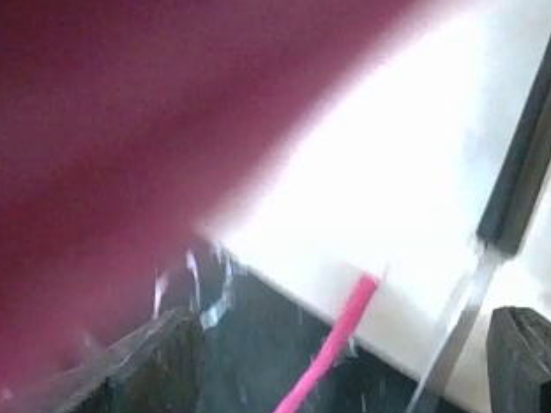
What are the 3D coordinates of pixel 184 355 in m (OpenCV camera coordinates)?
(-0.015, 0.025, 0.132)

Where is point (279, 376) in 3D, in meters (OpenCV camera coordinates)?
(0.002, 0.047, 0.213)

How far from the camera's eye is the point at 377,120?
21.8 centimetres

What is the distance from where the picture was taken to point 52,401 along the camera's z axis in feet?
0.34

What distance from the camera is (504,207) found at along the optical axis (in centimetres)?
19.9

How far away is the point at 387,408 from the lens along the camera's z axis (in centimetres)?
19.9

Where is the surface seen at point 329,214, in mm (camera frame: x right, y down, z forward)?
(16, 2, 218)

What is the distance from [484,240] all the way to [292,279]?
55 mm

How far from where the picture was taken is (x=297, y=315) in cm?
21.5

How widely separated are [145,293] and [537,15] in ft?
0.46

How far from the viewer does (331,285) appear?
213 millimetres

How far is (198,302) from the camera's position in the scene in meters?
0.23

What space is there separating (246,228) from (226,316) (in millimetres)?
26

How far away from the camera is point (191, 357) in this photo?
0.14m

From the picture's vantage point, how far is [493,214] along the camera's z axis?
199 millimetres

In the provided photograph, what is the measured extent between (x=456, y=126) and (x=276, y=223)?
0.06 m

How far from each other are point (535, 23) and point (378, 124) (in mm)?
51
